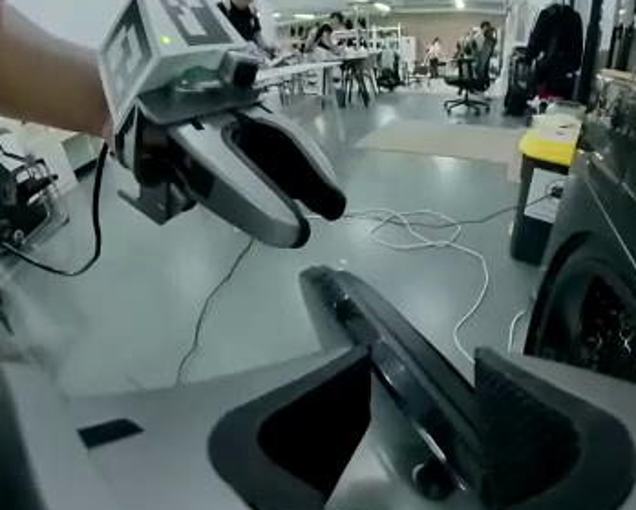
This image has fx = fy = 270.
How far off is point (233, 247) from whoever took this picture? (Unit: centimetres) Point (233, 247) sits about 160.0 centimetres away.
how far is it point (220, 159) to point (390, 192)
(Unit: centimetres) That's roughly 155.7 centimetres.
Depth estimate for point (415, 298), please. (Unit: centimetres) Point (415, 298) sits about 98.4 centimetres away.
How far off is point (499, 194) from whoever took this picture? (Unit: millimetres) I'd estimate 1332 millimetres.
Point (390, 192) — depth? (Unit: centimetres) Close to 160.3 centimetres.
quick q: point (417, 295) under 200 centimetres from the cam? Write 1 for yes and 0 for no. 1
